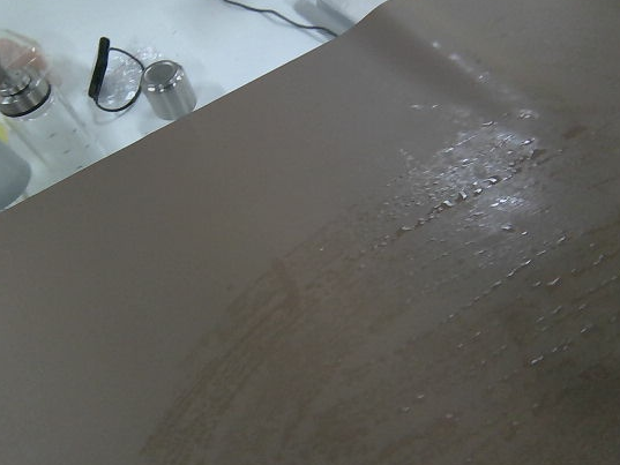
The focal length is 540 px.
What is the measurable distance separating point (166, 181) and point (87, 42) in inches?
17.50

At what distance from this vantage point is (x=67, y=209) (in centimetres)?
48.4

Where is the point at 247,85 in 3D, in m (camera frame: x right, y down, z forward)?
(-0.062, -0.146, 0.536)

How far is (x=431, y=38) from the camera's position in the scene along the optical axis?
528 mm

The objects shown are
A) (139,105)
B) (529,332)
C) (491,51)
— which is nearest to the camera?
(529,332)

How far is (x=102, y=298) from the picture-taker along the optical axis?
0.43m

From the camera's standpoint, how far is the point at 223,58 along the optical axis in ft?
2.40

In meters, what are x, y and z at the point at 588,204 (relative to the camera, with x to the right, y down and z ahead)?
(0.210, -0.021, 0.407)

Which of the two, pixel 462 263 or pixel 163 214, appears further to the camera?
pixel 163 214

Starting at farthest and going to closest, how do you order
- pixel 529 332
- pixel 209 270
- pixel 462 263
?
pixel 209 270, pixel 462 263, pixel 529 332

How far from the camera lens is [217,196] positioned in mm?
466

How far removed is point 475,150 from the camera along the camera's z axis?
0.45 meters

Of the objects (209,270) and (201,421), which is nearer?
(201,421)

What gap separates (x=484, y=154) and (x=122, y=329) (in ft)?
1.06

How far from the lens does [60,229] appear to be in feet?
1.55

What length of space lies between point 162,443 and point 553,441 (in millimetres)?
250

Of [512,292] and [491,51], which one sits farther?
[491,51]

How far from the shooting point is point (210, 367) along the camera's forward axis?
0.38 metres

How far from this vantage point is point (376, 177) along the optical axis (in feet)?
1.48

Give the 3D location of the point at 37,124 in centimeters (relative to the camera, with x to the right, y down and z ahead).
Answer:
(-26.0, -10.4, 50.9)

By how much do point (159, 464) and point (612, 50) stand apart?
1.672 ft

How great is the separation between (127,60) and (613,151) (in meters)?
0.62

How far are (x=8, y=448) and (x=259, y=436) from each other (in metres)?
0.18
